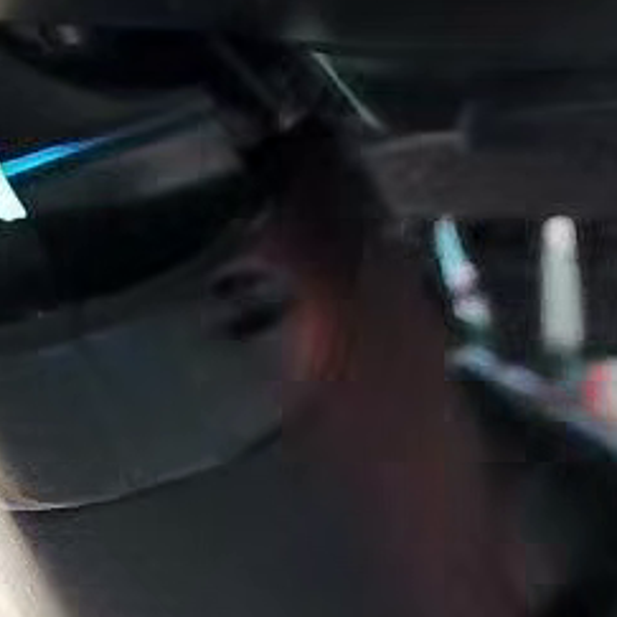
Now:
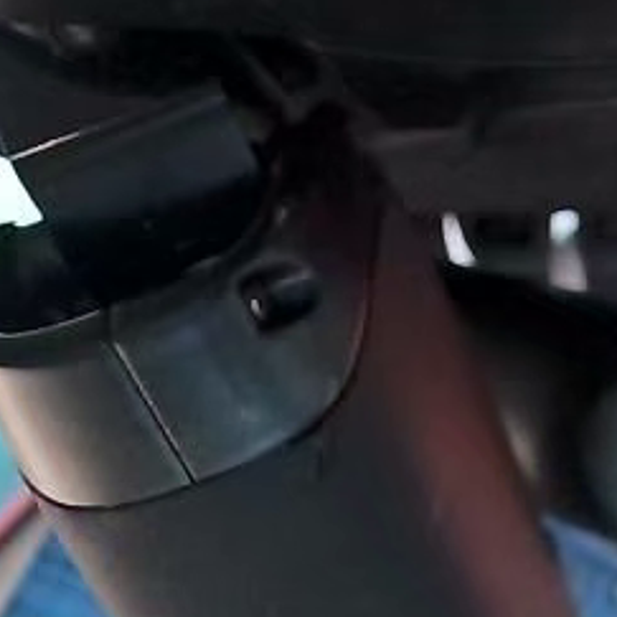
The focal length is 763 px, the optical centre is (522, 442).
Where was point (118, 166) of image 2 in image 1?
on the gripper
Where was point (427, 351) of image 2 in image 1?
on the gripper
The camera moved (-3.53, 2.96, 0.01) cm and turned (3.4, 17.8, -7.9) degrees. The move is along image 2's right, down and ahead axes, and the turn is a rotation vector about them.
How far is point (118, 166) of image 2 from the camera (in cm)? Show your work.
In image 1: it moves with the camera, so can't triangulate
Estimated depth ≈ 5.5 cm
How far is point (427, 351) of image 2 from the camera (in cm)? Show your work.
In image 1: it moves with the camera, so can't triangulate
Estimated depth ≈ 6.7 cm
